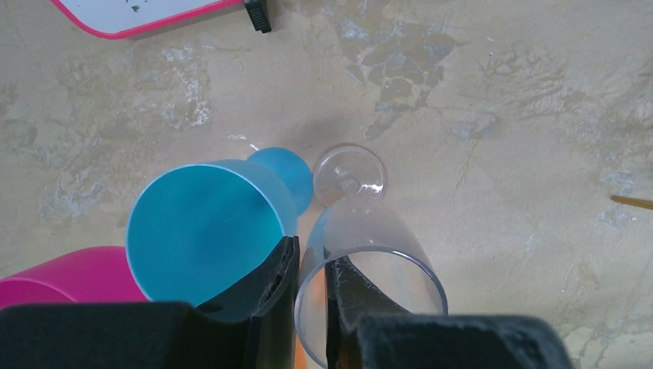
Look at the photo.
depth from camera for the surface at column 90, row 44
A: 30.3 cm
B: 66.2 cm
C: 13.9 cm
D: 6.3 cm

A: 30.3 cm

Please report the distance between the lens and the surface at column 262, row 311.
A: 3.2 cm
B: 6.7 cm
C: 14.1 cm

B: 6.7 cm

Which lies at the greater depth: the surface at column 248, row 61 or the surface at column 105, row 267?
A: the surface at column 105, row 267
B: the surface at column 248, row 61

B: the surface at column 248, row 61

